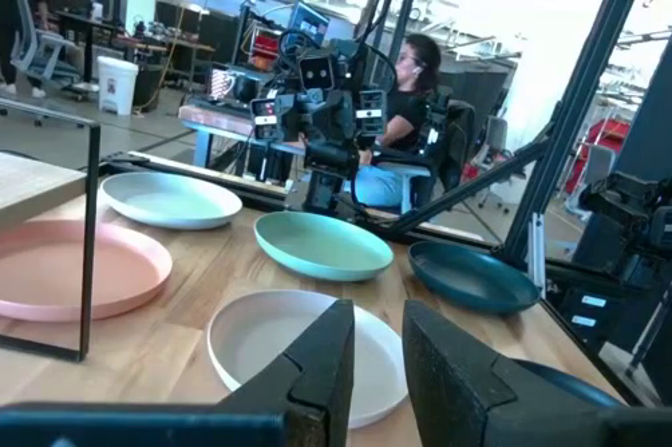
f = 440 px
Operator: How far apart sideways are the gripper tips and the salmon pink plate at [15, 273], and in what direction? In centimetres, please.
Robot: left: 32.5
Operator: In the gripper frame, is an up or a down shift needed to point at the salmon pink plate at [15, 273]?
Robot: down
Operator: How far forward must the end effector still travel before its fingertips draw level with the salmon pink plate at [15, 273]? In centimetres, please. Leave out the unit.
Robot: 27.7
